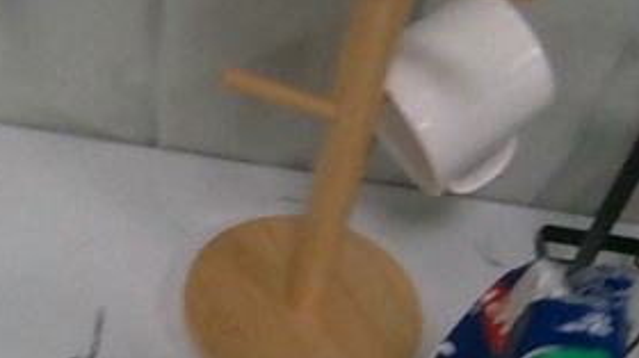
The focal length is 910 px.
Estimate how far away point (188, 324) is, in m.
0.46
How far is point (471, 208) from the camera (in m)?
0.56
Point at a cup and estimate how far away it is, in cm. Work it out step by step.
Pixel: (471, 78)
Edges: (397, 158), (528, 27)
Size in pixels = sqrt((528 - 397)^2 + (158 - 27)^2) = 185 px
Real size ≈ 8.2 cm
Distance = focal length * real size / size in pixels = 910 * 8.2 / 185 = 40.3 cm
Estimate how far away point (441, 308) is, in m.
0.50
